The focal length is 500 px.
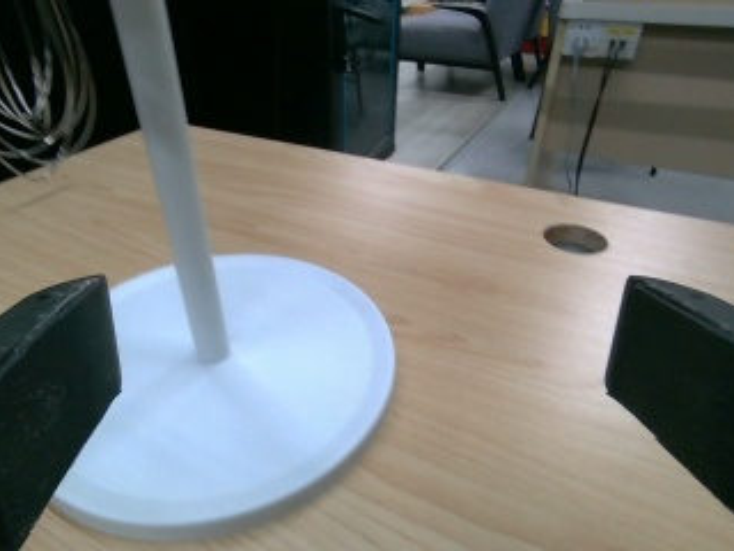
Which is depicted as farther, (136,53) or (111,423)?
(111,423)

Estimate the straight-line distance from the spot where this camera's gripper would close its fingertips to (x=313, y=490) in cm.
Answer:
14.2

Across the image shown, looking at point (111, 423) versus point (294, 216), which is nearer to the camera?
point (111, 423)

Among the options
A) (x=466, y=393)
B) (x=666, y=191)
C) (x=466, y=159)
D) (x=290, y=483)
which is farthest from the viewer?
(x=466, y=159)

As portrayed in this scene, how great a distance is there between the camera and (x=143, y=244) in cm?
40.3

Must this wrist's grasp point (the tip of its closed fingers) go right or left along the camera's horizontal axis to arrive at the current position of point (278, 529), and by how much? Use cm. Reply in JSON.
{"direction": "left", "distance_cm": 3.9}

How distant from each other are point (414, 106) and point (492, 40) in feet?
1.855

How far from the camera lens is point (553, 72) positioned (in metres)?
1.402

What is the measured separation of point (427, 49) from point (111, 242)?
3.092 metres

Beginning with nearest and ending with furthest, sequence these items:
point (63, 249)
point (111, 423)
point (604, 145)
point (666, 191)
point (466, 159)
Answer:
point (111, 423) < point (63, 249) < point (604, 145) < point (666, 191) < point (466, 159)

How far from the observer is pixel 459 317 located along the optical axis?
33.3 centimetres

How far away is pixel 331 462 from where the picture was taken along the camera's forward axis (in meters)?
0.227

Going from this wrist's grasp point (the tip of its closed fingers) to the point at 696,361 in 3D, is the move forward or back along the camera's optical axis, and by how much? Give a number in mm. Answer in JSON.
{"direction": "back", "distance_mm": 36}

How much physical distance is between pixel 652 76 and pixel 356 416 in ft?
4.685

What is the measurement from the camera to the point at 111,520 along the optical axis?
20.0 centimetres

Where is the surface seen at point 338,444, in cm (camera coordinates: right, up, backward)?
(-1.4, -8.0, -23.6)

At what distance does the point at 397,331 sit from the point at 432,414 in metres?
0.067

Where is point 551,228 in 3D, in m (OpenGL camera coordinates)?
(0.157, 0.040, -0.438)

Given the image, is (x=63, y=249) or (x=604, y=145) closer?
(x=63, y=249)

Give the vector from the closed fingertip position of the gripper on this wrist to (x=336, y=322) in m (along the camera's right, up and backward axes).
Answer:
(-0.021, -0.023, -0.196)

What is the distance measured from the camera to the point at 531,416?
0.877 ft

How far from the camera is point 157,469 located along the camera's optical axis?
222 mm

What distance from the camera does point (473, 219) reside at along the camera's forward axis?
17.58 inches

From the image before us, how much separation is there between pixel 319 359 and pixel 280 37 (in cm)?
138.3

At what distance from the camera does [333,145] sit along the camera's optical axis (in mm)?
1655

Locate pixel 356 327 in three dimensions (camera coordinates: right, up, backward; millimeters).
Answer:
(-7, -32, -306)

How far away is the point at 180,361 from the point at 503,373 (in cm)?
18.6
